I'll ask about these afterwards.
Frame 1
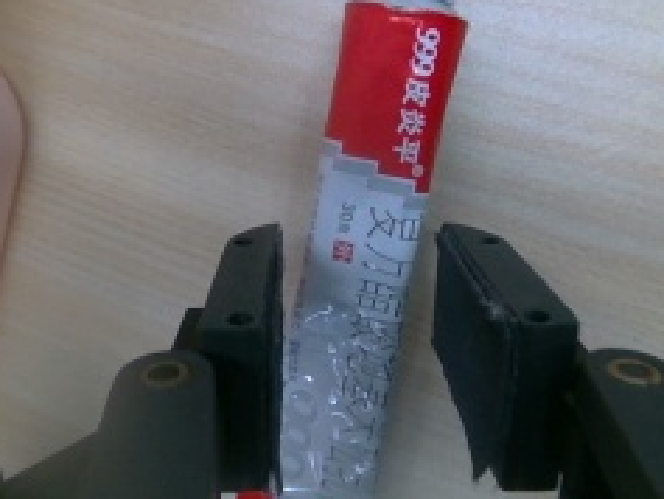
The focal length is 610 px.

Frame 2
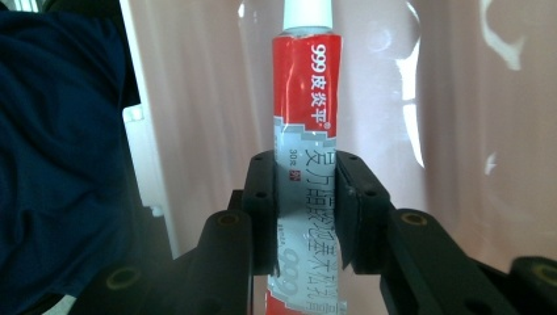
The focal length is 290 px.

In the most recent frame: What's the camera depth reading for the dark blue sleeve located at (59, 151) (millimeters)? The dark blue sleeve located at (59, 151) sits about 273 mm away.
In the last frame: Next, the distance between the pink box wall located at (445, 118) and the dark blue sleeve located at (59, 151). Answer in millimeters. They're about 337 mm apart.
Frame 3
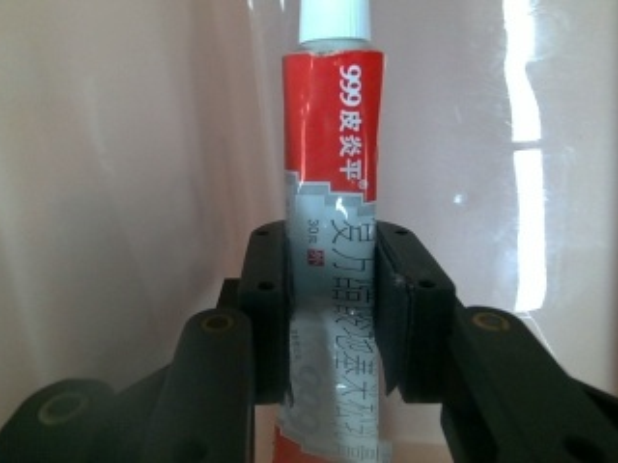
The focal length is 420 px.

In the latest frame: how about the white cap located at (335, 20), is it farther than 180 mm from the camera no
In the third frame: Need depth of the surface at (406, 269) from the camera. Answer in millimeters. About 83 mm from the camera.
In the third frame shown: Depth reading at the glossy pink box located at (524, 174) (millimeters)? Depth: 150 mm.
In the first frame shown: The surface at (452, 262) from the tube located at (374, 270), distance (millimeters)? Around 12 mm.
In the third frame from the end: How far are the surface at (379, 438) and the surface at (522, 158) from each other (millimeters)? It comes to 61 mm.
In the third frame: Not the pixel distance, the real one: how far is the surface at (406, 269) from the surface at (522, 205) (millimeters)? It comes to 91 mm.
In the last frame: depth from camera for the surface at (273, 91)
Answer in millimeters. Around 161 mm.
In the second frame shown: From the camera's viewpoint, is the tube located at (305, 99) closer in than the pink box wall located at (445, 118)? yes
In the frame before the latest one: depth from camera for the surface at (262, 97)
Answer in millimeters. Roughly 217 mm from the viewpoint.
